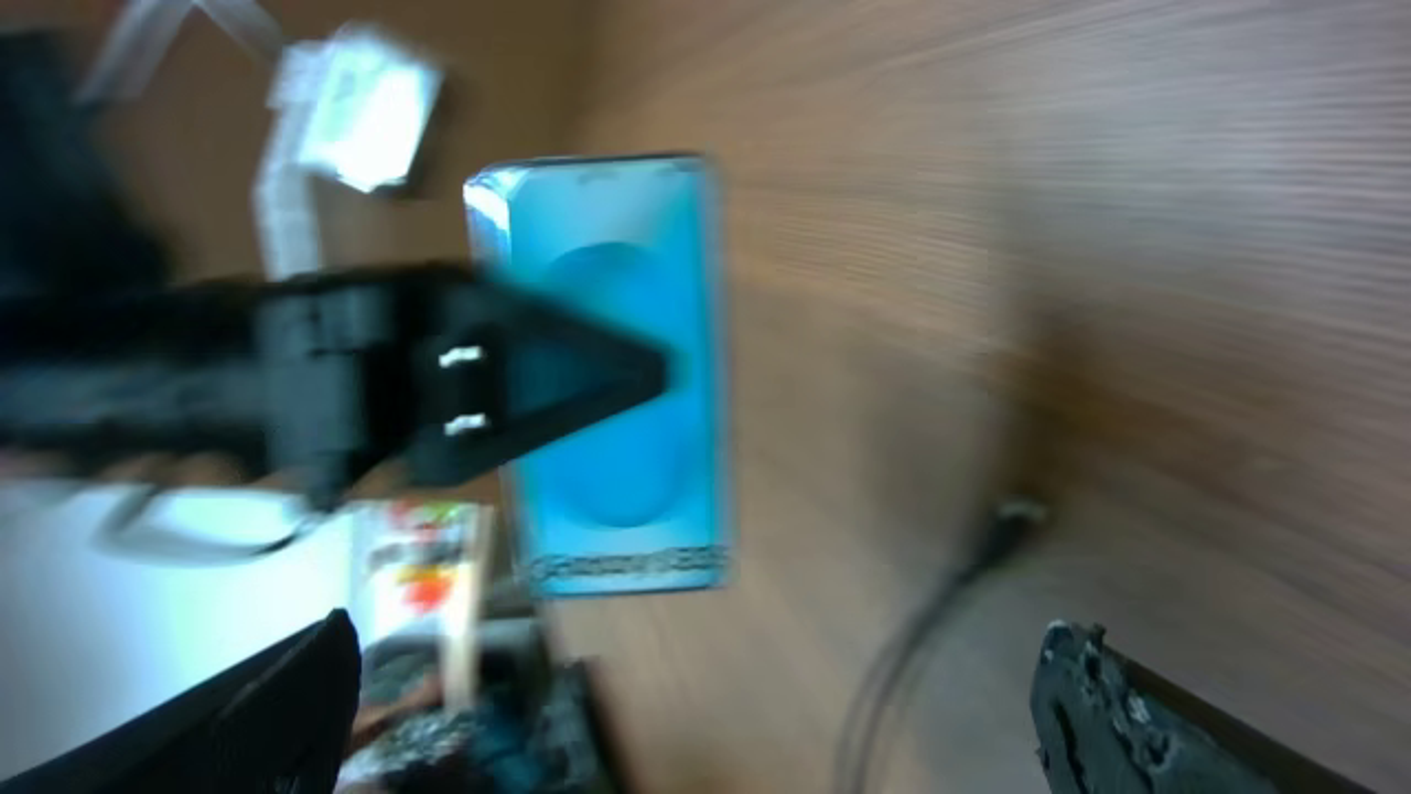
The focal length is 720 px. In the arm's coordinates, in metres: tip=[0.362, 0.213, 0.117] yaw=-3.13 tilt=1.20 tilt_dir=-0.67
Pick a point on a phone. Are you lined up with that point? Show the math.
Phone: at (596, 230)
Where the gripper would land if lowered vertically: (1247, 614)
Gap right in the image: about -0.106 m
Gap up in the image: about 0.107 m
Image right, in the arm's axes = (cos(yaw), sin(yaw)) = (cos(-3.13), sin(-3.13)) = (-1.000, -0.012)
Image up, in the arm's axes = (-sin(yaw), cos(yaw)) = (0.012, -1.000)
Move = gap right * image right + gap up * image up = -0.106 * (-1.000, -0.012) + 0.107 * (0.012, -1.000) = (0.107, -0.106) m
New position = tip + move = (0.362, 0.213) + (0.107, -0.106) = (0.469, 0.107) m
Length of the move = sqrt(0.107^2 + (-0.106)^2) = 0.151 m
Lined up (within 0.02 m)? 0.151 >= 0.02, so no
